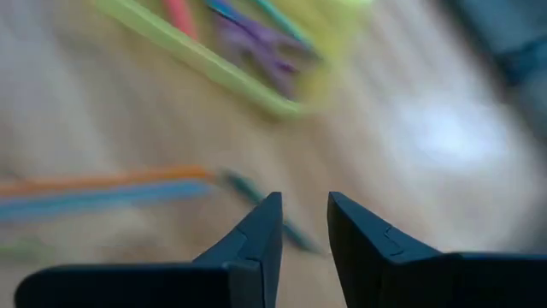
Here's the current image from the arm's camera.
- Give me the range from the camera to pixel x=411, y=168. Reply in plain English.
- Depth: 25.7 centimeters.
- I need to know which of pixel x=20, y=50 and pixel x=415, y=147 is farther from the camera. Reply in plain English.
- Pixel x=415, y=147 is more distant.
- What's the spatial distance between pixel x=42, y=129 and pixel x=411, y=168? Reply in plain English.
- approx 29.2 centimeters
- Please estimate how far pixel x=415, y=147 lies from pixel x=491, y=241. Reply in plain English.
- I get 11.2 centimeters.
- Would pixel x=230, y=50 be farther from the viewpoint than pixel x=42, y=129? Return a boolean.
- true
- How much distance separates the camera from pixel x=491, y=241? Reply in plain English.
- Estimated at 25.8 centimeters.
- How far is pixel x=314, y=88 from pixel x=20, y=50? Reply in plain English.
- Best guess: 22.2 centimeters.
